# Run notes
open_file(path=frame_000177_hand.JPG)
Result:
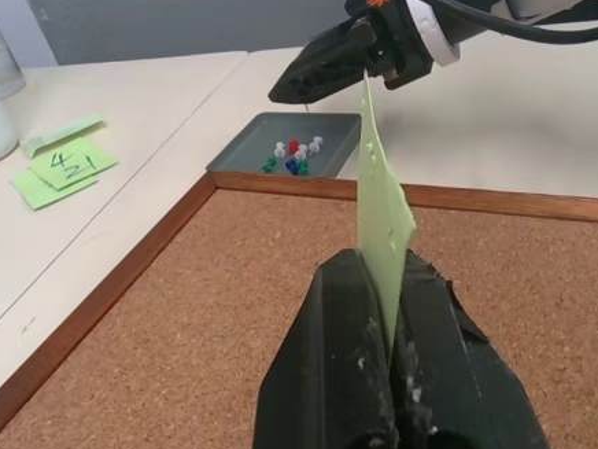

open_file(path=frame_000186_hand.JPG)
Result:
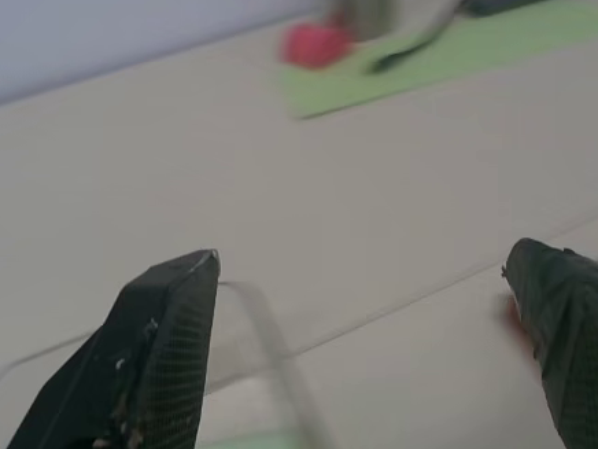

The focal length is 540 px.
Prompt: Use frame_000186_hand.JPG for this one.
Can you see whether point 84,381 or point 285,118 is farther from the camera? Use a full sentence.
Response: Of point 84,381 and point 285,118, the camera is farther from point 285,118.

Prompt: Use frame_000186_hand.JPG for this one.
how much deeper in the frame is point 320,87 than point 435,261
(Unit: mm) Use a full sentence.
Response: Seen from the camera, point 320,87 lies further off than point 435,261 by about 181 millimeters.

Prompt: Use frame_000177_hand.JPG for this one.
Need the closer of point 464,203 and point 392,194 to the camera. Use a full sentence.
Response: Of point 464,203 and point 392,194, the shallower in depth is point 392,194.

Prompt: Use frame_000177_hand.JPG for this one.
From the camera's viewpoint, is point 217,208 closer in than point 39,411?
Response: No

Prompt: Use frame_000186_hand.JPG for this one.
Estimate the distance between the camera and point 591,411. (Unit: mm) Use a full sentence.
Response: From the look of it, point 591,411 is 72 millimeters from the camera.

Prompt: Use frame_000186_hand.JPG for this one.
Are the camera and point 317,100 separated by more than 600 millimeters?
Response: No

